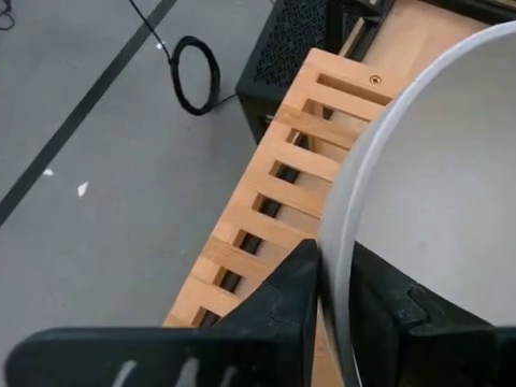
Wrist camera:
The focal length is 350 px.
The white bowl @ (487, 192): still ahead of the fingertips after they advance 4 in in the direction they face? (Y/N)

N

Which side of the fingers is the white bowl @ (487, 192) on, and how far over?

2.8 in to the right

